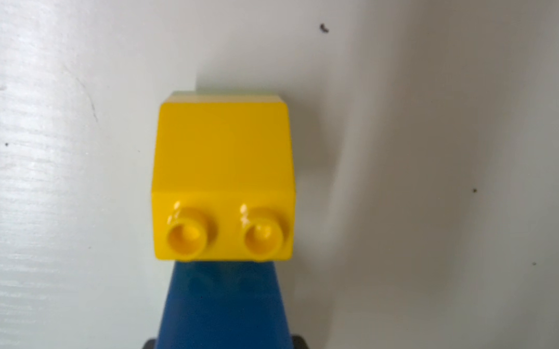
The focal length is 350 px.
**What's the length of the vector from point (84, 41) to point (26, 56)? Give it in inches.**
0.7 in.

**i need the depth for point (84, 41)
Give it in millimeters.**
99 mm.

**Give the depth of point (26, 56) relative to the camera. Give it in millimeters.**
95 mm.

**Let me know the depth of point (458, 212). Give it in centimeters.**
15.5 cm.

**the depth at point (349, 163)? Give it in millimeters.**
136 mm.

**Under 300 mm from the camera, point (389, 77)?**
Yep.

